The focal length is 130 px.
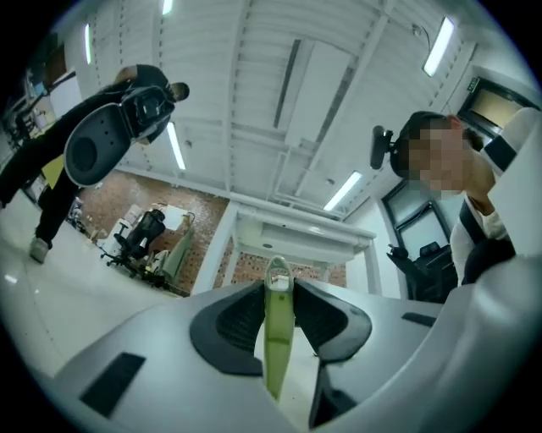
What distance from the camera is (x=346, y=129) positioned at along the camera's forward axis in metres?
1.870

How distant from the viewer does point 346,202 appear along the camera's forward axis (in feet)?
10.796

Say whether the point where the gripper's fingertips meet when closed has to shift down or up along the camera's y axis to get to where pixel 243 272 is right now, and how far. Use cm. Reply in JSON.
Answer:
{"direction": "down", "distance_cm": 102.9}

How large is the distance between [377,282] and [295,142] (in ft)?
7.128

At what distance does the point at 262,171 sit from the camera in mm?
2927

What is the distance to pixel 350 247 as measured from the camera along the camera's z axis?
0.632 meters

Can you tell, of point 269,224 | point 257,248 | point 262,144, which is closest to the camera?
point 269,224

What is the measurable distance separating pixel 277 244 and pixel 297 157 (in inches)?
95.67

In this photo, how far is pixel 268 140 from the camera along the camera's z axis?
2.319 meters

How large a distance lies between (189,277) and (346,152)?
153.64 inches

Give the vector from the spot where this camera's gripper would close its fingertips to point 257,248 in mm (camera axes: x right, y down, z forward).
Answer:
(-149, 186, 874)

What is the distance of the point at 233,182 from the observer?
3.348 m

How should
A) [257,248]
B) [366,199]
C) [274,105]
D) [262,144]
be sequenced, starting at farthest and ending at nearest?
[366,199]
[262,144]
[274,105]
[257,248]

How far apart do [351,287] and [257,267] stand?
7.279 feet

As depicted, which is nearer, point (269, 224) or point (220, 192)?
point (269, 224)

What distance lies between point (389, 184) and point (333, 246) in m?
2.948

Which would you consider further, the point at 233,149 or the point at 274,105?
the point at 233,149

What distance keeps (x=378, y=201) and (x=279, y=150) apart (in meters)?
2.551

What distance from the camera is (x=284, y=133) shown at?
85.03 inches

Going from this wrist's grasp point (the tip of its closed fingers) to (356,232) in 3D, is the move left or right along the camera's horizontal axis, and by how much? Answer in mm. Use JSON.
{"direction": "right", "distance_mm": 418}

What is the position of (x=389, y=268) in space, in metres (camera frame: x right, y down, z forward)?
(2.011, 0.907, 1.763)

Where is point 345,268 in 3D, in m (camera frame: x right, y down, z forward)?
(1.767, 1.304, 2.942)

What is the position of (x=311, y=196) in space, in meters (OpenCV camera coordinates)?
(0.939, -0.563, 3.333)

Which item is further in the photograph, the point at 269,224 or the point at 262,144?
the point at 262,144

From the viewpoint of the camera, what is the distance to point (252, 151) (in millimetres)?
2560

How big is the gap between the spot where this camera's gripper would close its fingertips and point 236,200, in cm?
49.8

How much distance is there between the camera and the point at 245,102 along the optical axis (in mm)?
1769
